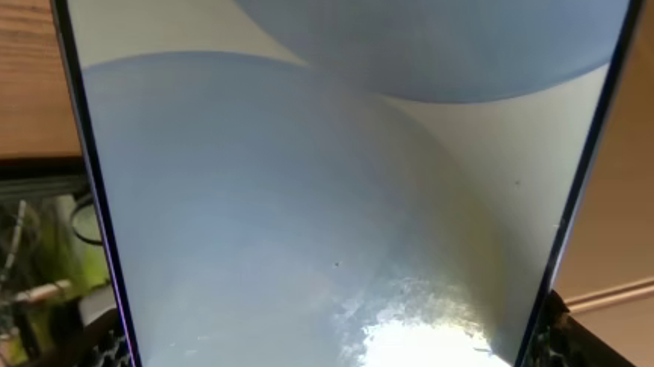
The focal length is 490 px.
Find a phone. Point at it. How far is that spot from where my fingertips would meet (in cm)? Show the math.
Where the fingertips would meet: at (304, 334), depth: about 9.5 cm
Phone: at (343, 74), depth: about 6.6 cm
Forward = object depth - fingertip depth = 6.6 - 9.5 = -2.9 cm
Right of the fingertips: about 0.6 cm
Down from the fingertips: about -4.5 cm
Total distance = sqrt(forward^2 + right^2 + down^2) = sqrt((-2.9)^2 + 0.6^2 + (-4.5)^2) = 5.4 cm
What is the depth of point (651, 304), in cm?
81.6
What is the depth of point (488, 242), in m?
0.079
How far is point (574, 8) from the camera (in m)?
0.062
